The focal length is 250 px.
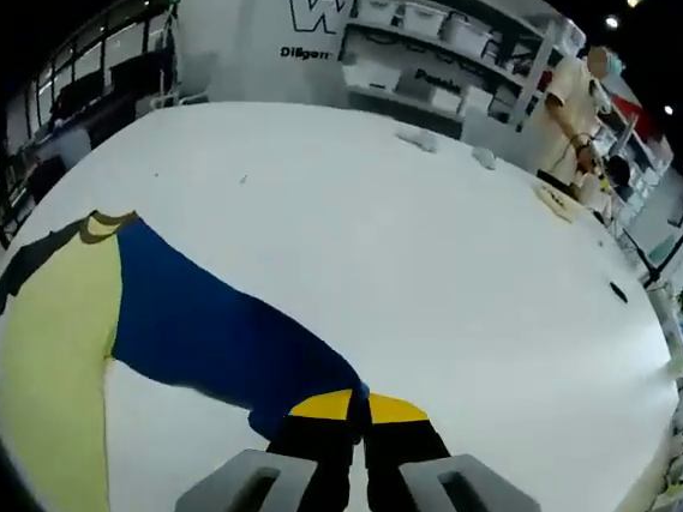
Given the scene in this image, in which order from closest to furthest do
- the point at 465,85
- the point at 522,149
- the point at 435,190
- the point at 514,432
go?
the point at 514,432, the point at 435,190, the point at 522,149, the point at 465,85

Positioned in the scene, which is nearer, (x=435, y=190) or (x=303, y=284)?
(x=303, y=284)

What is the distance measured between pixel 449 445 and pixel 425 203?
1.241 ft

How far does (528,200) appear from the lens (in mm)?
598

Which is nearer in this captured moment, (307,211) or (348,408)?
(348,408)

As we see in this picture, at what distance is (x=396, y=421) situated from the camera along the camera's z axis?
7.7 centimetres

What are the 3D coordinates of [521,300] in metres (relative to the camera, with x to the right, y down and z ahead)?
(0.269, 0.062, 0.306)

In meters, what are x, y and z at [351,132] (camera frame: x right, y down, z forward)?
(0.022, -0.334, 0.625)

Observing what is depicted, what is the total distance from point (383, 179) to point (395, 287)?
252 millimetres

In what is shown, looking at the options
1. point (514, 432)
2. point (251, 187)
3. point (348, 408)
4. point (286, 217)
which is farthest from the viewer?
point (251, 187)

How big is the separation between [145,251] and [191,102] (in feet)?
5.917

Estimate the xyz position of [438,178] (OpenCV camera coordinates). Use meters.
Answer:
(0.215, -0.179, 0.520)

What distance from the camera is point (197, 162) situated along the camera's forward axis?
418 millimetres

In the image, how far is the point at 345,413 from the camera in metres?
0.082

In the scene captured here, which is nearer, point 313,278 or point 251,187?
point 313,278

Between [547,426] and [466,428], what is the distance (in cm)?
13.4

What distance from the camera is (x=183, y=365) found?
17.8cm

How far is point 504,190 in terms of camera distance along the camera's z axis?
0.591 meters

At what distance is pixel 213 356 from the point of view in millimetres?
188

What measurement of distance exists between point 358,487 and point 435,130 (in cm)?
261.5

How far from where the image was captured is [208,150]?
0.456 m

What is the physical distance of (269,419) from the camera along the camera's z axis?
15.8 cm

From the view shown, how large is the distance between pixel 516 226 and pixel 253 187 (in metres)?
0.530
